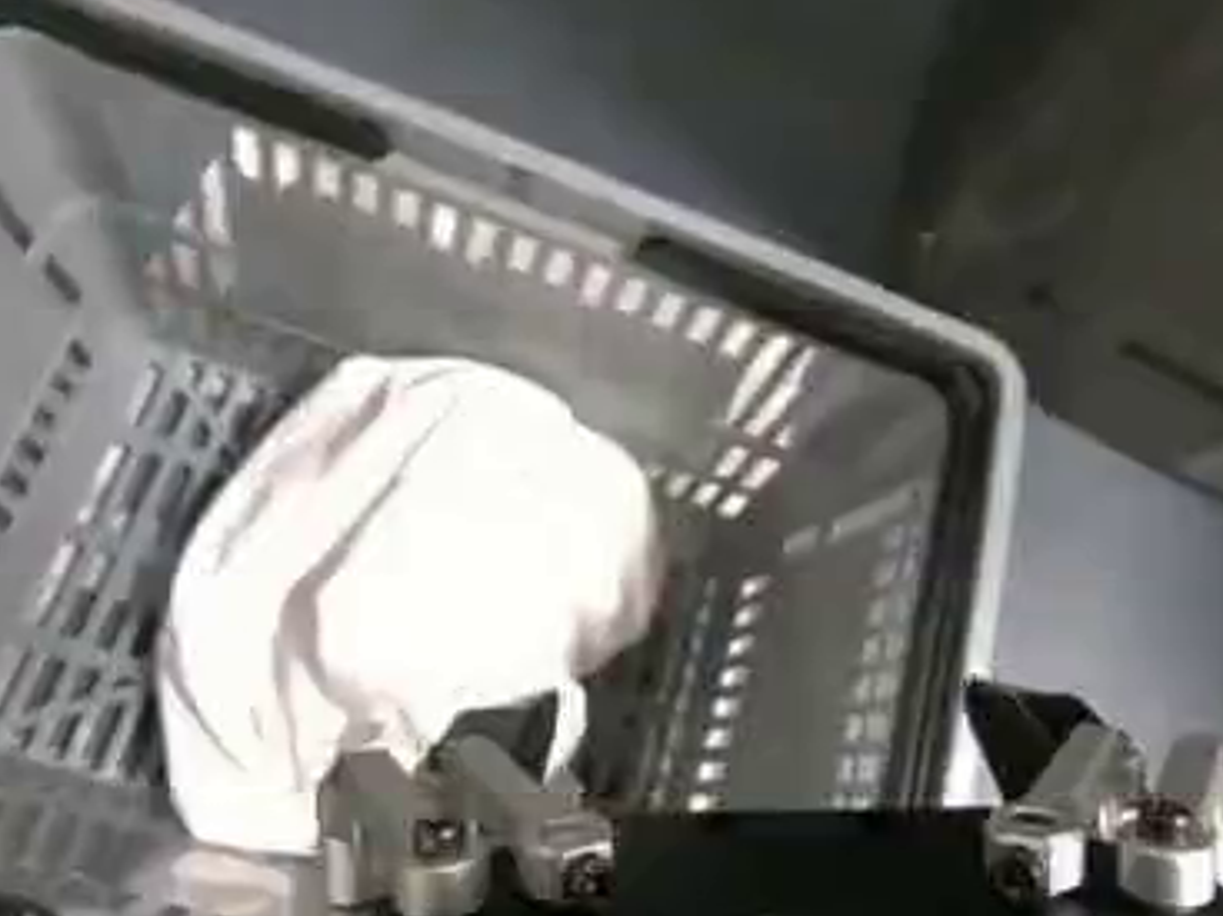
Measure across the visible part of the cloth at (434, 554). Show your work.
True size ≈ 26.3 cm
Opposite edges: (258, 852), (535, 385)
Apparent size = √((535 − 258)² + (852 − 385)²) = 543 px
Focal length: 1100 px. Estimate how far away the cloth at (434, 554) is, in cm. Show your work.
Depth = focal length × true size / apparent size = 1100 × 26.3 / 543 = 53.3 cm
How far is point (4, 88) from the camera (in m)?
0.437
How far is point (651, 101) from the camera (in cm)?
76.4
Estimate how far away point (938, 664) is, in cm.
44.0
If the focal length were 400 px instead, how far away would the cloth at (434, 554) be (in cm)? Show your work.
Depth = focal length × true size / apparent size = 400 × 26.3 / 543 = 19.4 cm
